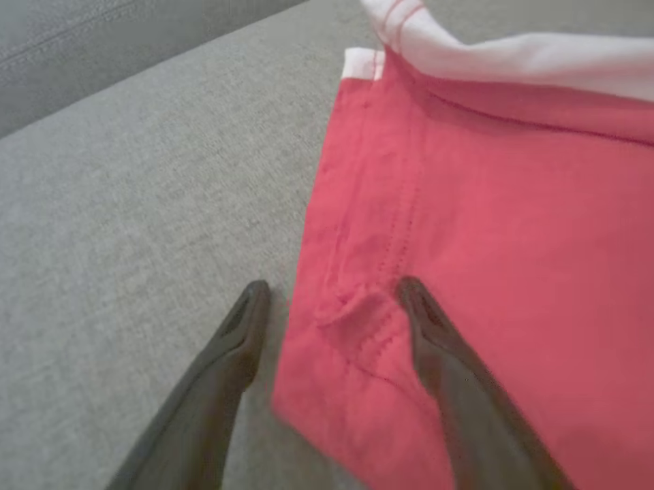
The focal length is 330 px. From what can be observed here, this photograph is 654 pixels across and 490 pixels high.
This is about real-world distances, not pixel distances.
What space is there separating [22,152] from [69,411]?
11.1cm

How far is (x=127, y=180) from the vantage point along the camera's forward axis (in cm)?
12.1

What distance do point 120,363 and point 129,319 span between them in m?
0.013

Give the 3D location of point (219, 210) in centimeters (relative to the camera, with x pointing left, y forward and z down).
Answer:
(3.5, 11.0, -1.1)

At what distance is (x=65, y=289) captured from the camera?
10.4 cm

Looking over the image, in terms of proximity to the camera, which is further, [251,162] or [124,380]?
[251,162]

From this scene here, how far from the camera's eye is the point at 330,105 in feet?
0.415

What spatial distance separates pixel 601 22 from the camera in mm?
133

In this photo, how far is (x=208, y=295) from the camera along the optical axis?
98mm

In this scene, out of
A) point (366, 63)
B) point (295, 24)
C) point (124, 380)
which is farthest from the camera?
point (295, 24)

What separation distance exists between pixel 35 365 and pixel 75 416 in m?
0.022

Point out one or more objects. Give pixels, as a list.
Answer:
- red fabric (543, 272)

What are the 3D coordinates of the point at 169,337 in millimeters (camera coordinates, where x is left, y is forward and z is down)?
(45, 94, 26)

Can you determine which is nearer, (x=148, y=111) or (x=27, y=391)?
(x=27, y=391)

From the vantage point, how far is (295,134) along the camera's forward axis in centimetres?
12.1

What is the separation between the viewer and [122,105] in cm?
14.1

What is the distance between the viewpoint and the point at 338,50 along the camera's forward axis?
0.140 m

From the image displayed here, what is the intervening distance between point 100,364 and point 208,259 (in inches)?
1.66
